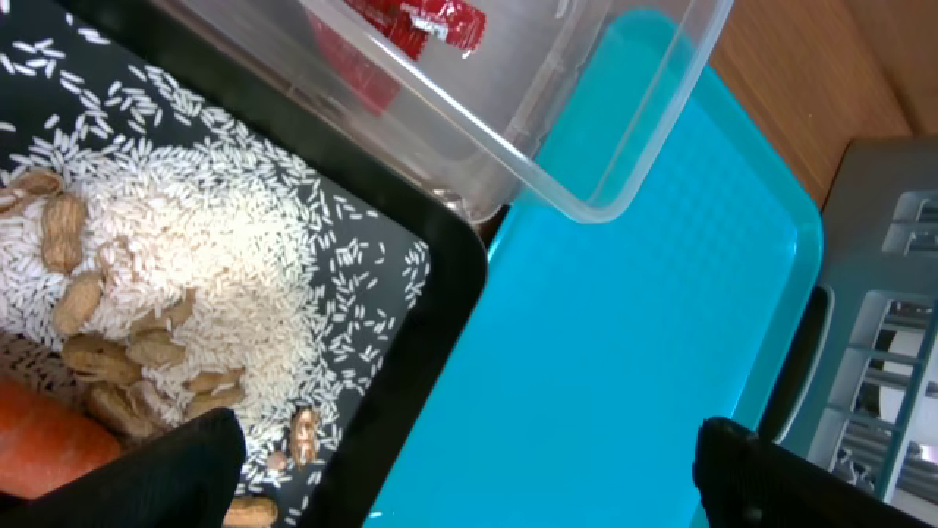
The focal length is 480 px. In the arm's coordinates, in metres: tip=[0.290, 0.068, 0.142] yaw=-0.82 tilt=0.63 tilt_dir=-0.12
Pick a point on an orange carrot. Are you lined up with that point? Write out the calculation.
Orange carrot: pixel (56, 445)
Where the gripper would land if lowered vertically: (315, 316)
Gap right in the image ≈ -0.092 m
Gap up in the image ≈ -0.034 m
Image right, in the arm's axes = (cos(yaw), sin(yaw)) = (cos(-0.82), sin(-0.82)) = (0.682, -0.731)
Image up, in the arm's axes = (-sin(yaw), cos(yaw)) = (0.731, 0.682)
Move = gap right · image right + gap up · image up = -0.092 · (0.682, -0.731) + (-0.034) · (0.731, 0.682) = (-0.088, 0.044) m
Goal = tip + move = (0.290, 0.068) + (-0.088, 0.044) = (0.202, 0.112) m
Length of the move = √((-0.088)² + 0.044²) = 0.098 m
Lined up (within 0.02 m)? 0.098 ≥ 0.02, so no
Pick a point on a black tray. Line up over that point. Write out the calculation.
Black tray: pixel (141, 28)
Where the gripper would land if lowered vertically: (315, 316)
Gap right in the image ≈ -0.064 m
Gap up in the image ≈ 0.113 m
Image right, in the arm's axes = (cos(yaw), sin(yaw)) = (cos(-0.82), sin(-0.82)) = (0.682, -0.731)
Image up, in the arm's axes = (-sin(yaw), cos(yaw)) = (0.731, 0.682)
Move = gap right · image right + gap up · image up = -0.064 · (0.682, -0.731) + 0.113 · (0.731, 0.682) = (0.039, 0.124) m
Goal = tip + move = (0.290, 0.068) + (0.039, 0.124) = (0.329, 0.192) m
Length of the move = √(0.039² + 0.124²) = 0.130 m
Lined up to begin with (within 0.02 m)? 0.130 ≥ 0.02, so no
